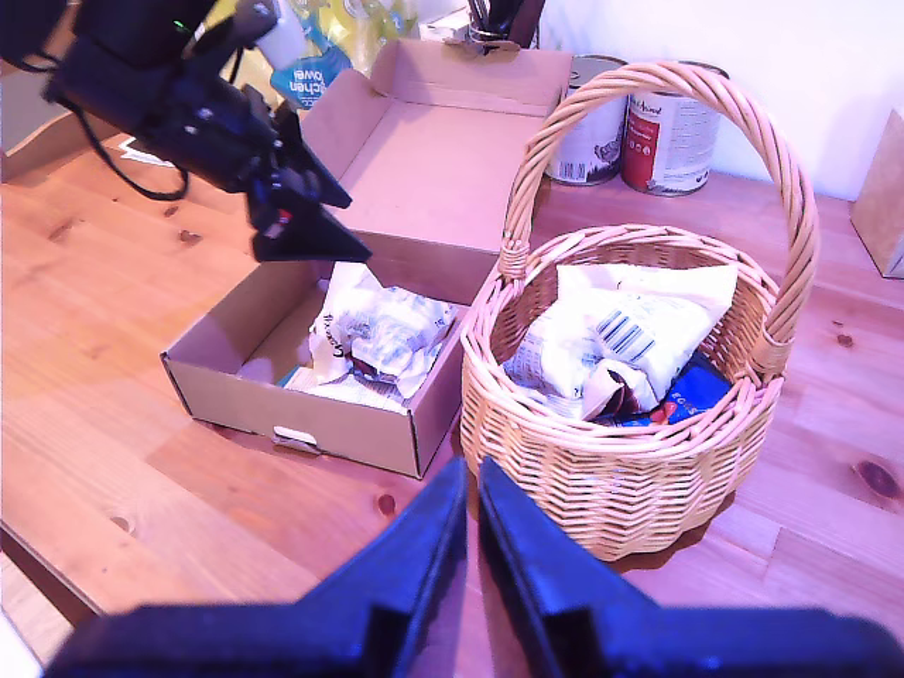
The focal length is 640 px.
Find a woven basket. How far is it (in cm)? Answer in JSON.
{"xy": [623, 488], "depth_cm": 33.3}
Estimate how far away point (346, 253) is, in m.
0.441
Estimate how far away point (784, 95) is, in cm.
70.7
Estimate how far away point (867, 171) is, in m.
0.706
